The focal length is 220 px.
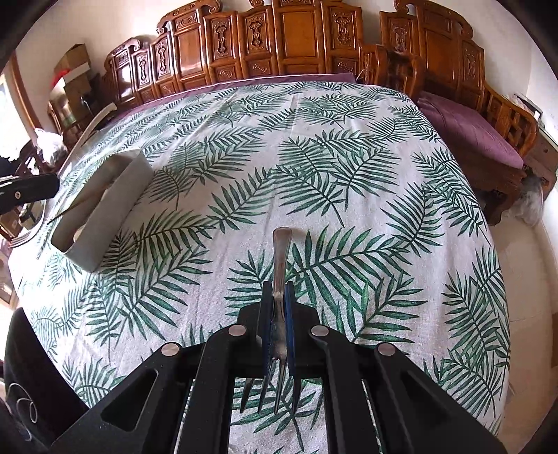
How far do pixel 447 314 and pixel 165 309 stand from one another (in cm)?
26.9

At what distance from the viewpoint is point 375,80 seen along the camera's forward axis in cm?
50.9

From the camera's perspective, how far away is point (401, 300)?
6.30 inches

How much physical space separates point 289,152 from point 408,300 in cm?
24.4

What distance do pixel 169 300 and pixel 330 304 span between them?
151mm

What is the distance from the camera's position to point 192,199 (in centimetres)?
26.2

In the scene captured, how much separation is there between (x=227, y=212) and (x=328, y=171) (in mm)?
137

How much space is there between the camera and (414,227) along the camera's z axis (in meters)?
0.199

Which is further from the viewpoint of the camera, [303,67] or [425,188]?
[303,67]

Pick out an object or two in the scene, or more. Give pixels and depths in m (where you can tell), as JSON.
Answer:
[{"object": "desk", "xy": [349, 147], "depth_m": 0.289}, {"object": "metal fork", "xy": [281, 258]}]

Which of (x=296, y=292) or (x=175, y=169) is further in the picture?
(x=175, y=169)

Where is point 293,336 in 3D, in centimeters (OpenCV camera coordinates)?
(0.6, 4.0, 7.8)

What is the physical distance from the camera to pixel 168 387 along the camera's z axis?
50 mm

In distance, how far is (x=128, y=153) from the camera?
0.968 feet

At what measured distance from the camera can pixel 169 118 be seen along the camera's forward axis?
48.0 cm

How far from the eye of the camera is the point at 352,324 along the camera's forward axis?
0.156 meters

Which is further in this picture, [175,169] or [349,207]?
[175,169]

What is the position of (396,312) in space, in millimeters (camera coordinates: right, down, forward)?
(101, 65, 155)
